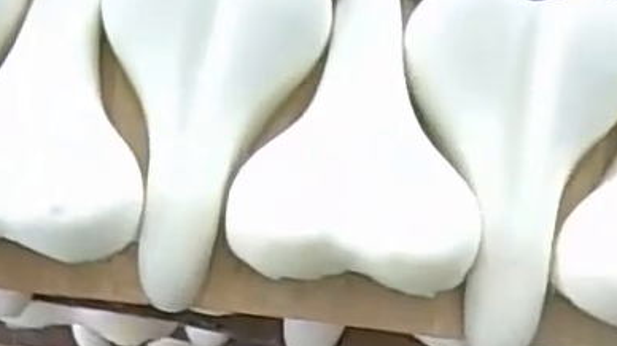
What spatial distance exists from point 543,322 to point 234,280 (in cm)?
20.8

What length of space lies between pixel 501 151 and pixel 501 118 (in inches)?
0.94

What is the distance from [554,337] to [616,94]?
17.8cm

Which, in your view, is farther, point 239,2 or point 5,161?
point 239,2

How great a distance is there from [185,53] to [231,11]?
45 mm

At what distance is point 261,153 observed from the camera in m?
0.66

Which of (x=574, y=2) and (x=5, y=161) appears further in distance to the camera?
(x=574, y=2)

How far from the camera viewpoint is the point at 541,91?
679mm

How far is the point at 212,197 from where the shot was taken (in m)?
0.64

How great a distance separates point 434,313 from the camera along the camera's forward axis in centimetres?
66.7

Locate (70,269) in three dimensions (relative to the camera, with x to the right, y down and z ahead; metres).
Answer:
(-0.160, 0.065, 0.639)

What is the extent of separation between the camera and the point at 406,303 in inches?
26.44

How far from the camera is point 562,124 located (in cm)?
67.0

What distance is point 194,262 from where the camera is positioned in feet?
2.12

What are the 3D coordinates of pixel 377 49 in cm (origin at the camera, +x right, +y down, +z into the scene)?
(5.0, -8.9, 71.2)

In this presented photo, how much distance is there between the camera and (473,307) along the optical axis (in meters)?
0.65

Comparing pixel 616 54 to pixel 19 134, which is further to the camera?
pixel 616 54

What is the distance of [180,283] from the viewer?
65.0cm

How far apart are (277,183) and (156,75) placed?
114 mm

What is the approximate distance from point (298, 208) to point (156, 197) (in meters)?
0.10

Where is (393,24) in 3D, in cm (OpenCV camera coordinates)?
(6.2, -10.9, 72.4)
